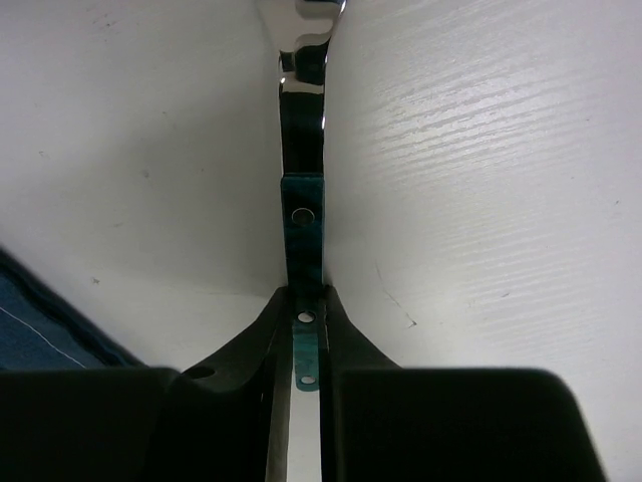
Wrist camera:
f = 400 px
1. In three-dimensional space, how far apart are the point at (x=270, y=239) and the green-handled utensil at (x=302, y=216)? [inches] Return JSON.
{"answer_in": 0.9}
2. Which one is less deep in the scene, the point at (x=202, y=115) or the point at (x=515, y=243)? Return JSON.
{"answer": "point at (x=202, y=115)"}
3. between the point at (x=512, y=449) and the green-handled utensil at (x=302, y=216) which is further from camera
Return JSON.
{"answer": "green-handled utensil at (x=302, y=216)"}
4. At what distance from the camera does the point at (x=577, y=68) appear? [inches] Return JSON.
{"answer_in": 4.0}
